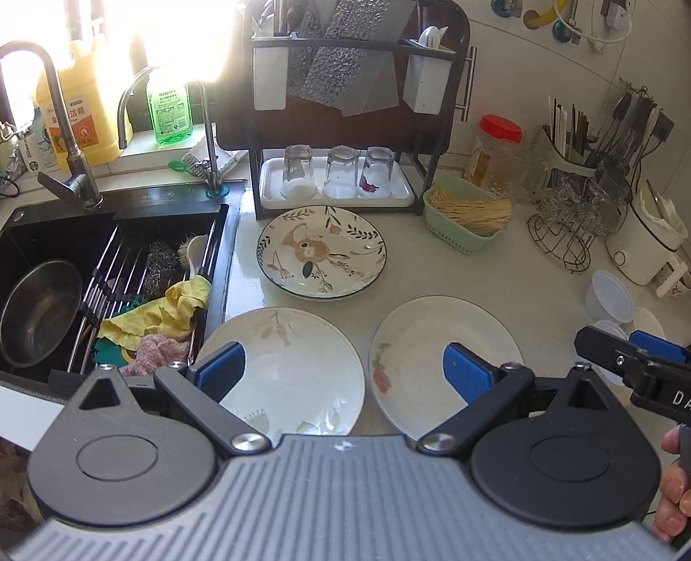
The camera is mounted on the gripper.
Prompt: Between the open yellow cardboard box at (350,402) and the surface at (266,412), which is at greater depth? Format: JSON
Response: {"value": null}

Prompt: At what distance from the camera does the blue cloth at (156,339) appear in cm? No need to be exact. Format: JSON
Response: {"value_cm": null}

